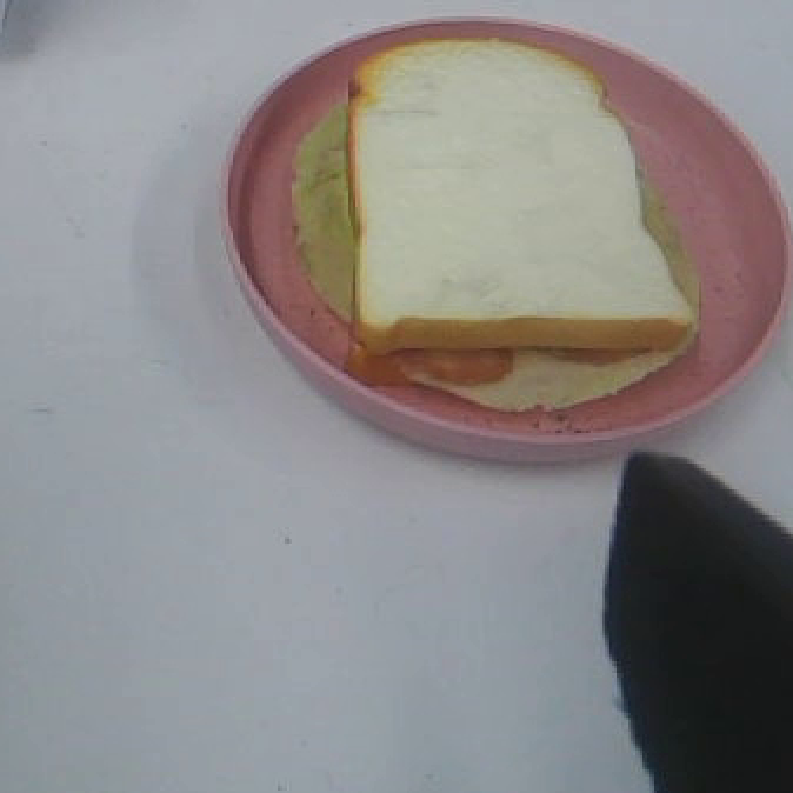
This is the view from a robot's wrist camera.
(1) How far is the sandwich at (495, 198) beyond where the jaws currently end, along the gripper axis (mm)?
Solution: 284 mm
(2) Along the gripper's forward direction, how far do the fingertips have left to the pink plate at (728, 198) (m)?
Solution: 0.327 m
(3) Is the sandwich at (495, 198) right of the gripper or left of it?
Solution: Right
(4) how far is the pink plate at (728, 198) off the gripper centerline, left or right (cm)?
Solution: Right by 17.6 cm
